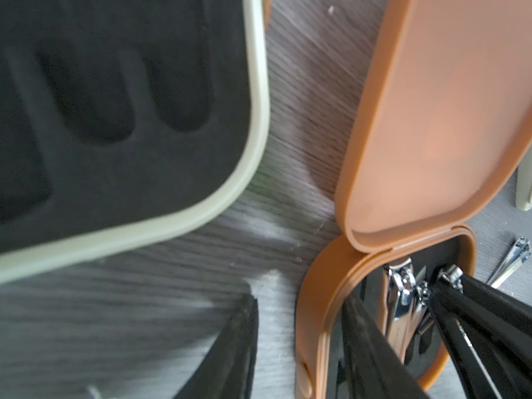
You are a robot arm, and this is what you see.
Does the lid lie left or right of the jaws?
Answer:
right
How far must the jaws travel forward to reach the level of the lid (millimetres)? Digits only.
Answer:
21
